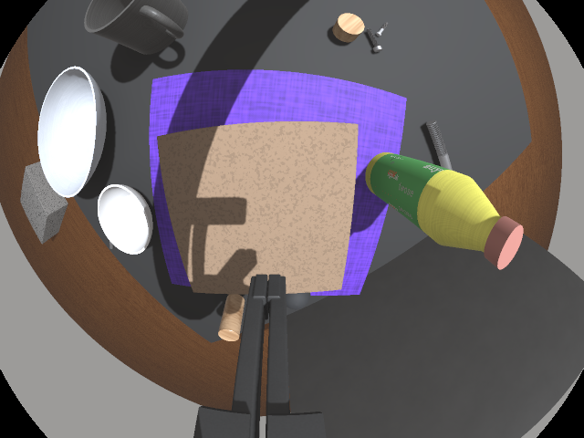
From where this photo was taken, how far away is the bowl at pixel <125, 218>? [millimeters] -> 232
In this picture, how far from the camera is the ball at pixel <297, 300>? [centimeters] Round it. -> 25
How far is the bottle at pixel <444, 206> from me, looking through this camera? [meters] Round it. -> 0.11
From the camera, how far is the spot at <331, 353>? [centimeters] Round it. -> 52
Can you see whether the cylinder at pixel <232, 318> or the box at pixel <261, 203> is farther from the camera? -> cylinder
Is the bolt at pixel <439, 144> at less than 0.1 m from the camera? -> Nope
